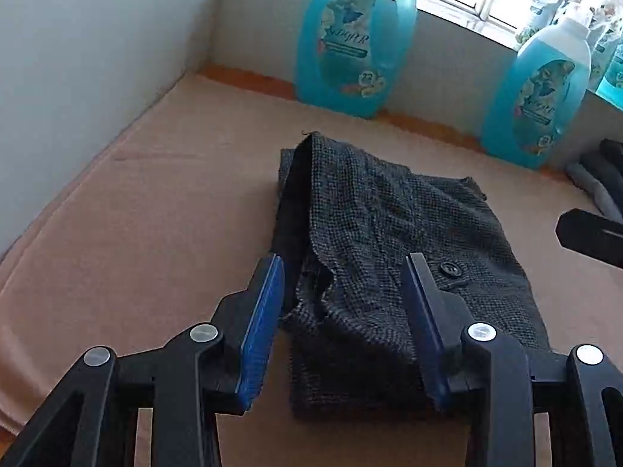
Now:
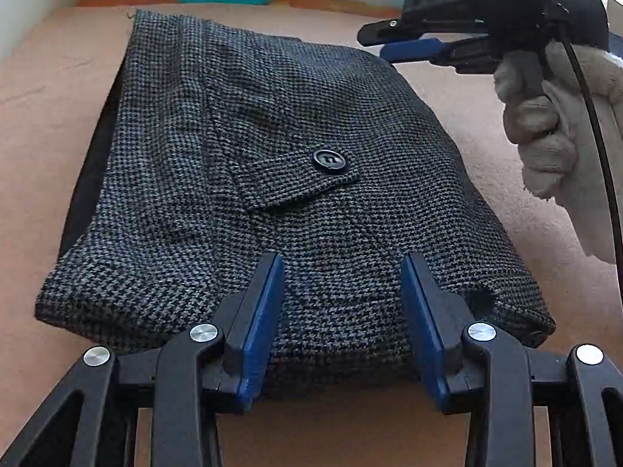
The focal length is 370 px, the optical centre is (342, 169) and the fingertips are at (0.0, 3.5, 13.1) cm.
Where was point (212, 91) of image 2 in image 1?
[374, 214]
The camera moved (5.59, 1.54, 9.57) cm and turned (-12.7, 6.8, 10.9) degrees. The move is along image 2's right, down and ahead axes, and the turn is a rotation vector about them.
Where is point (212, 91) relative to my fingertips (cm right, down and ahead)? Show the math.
Same point in image 1: (374, 214)
Lens distortion: small
With the camera's turn undone = (374, 214) rotated by (12.7, -6.8, -10.9) degrees = (330, 129)
Shift in x = 330 − 212 = 118 px
Pixels from centre = 330 − 342 = -12 px
Depth = (focal length × move right − pixels from centre × move ahead) / shift = (370 × 5.59 − (-12) × 9.57) / 118 = (2068.3 − (-114.84)) / 118 = 2183.14 / 118 = 18.5 cm
Right of the camera ≈ -6.9 cm
Down from the camera ≈ -4.2 cm
From the fingertips = (right, down, depth) − fingertips = (-6.9, -4.2, 18.5) − (0.0, 3.5, 13.1) = (-6.9, -7.7, 5.4) cm
Would the fingertips close on that exact spot? no
